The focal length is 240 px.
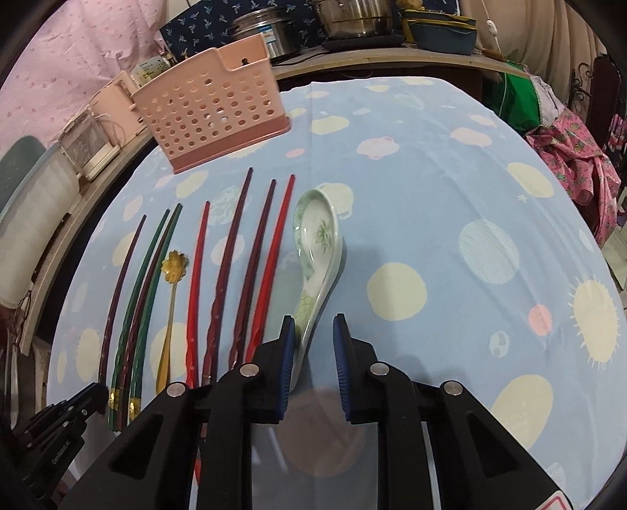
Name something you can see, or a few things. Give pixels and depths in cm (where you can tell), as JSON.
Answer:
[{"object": "white ceramic spoon", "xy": [319, 235]}, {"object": "pink cloth", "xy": [579, 156]}, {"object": "pink perforated utensil basket", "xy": [211, 114], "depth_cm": 24.1}]

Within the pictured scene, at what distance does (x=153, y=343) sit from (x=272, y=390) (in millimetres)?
140

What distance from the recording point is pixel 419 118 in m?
0.23

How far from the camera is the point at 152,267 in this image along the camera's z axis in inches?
7.54

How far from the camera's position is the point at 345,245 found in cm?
15.5

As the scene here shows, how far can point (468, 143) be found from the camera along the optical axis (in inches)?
7.47

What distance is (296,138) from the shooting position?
259 mm

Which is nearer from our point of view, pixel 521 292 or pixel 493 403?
pixel 493 403

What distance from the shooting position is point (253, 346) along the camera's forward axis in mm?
130

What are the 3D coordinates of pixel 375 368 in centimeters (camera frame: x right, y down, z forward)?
(1.9, 3.4, 7.2)

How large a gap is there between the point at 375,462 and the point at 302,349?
0.07 metres

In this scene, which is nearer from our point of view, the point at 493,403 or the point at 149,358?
the point at 493,403

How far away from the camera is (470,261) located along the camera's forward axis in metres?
0.13

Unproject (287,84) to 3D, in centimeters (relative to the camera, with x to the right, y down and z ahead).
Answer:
(-7.8, -49.3, 53.6)

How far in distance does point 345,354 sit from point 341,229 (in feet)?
0.32

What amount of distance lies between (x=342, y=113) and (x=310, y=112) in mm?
54

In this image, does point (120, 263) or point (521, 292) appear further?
point (120, 263)

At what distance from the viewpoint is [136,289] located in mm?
184
